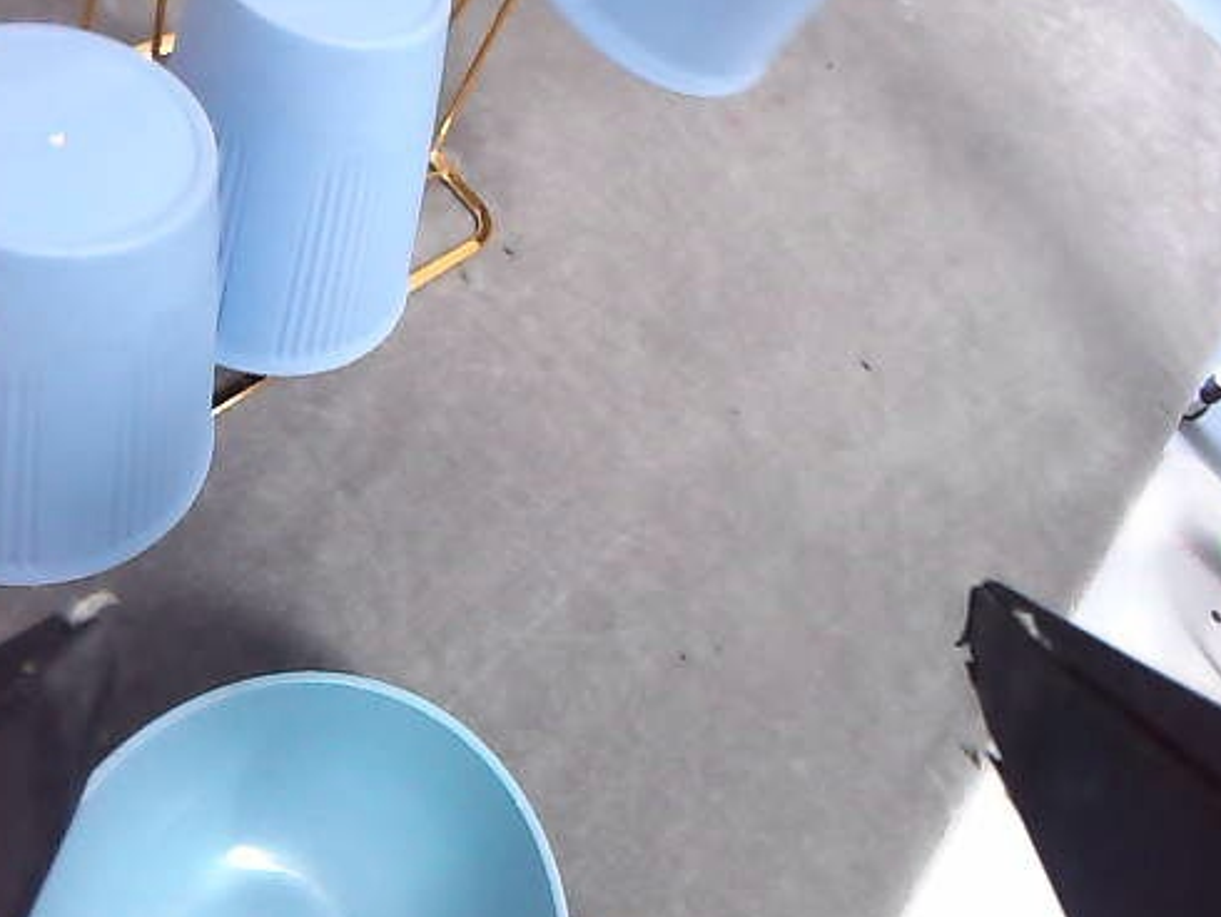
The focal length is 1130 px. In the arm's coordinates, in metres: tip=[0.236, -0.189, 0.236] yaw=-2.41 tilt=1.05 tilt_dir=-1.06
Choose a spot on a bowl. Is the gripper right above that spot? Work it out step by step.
Bowl: pixel (302, 826)
Spot straight below the gripper: below the picture
Gap right in the picture ≈ 0.006 m
Gap up in the picture ≈ 0.028 m
Picture right, in the arm's axes = (cos(yaw), sin(yaw)) = (cos(-2.41), sin(-2.41)) = (-0.744, -0.668)
Picture up, in the arm's axes = (-sin(yaw), cos(yaw)) = (0.668, -0.744)
Move = gap right × picture right + gap up × picture up = 0.006 × (-0.744, -0.668) + 0.028 × (0.668, -0.744) = (0.014, -0.025) m
Target = tip + move = (0.236, -0.189) + (0.014, -0.025) = (0.250, -0.214) m
Distance to move = √(0.014² + (-0.025)²) = 0.029 m
Lined up (within 0.02 m)? 0.029 ≥ 0.02, so no
